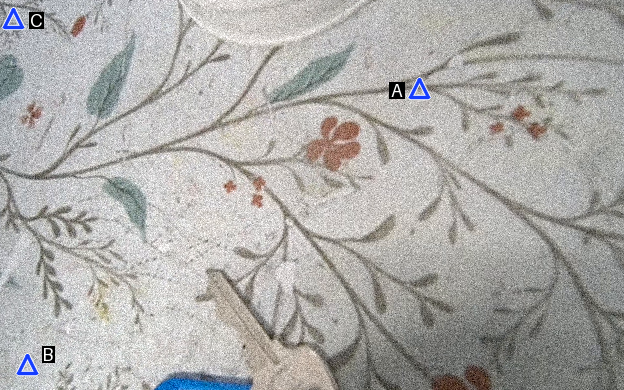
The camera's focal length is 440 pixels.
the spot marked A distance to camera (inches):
5.2
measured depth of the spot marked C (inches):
7.4
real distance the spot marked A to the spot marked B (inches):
6.2
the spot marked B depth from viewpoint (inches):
5.7
